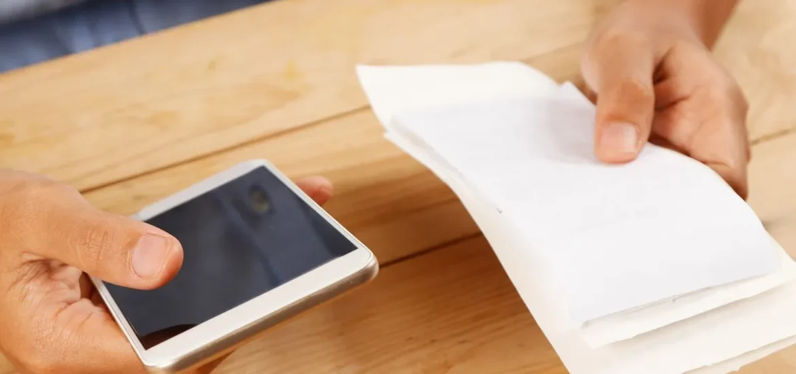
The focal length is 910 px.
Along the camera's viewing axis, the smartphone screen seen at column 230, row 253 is 282 mm out.
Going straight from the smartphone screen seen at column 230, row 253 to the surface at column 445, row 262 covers 72 mm.
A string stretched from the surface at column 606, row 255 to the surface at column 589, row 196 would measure 24 mm.
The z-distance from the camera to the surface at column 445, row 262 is 304 mm.
